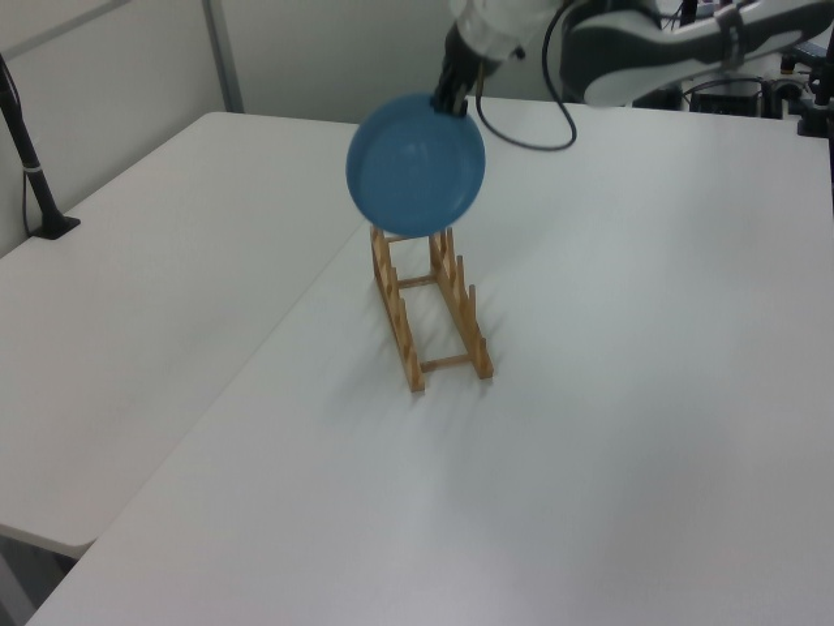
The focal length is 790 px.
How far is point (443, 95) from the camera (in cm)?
101.7
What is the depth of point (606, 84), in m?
0.785
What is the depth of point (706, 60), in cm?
77.7
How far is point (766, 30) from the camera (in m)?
0.750
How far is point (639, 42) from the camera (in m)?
0.768
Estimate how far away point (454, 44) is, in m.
0.914
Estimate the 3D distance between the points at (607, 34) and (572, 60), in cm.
4.1
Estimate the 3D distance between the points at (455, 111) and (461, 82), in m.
0.036
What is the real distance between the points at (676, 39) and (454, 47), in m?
0.259
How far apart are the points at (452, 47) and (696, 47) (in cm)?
28.1
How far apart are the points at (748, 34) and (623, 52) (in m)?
0.117
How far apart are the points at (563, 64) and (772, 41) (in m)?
0.197
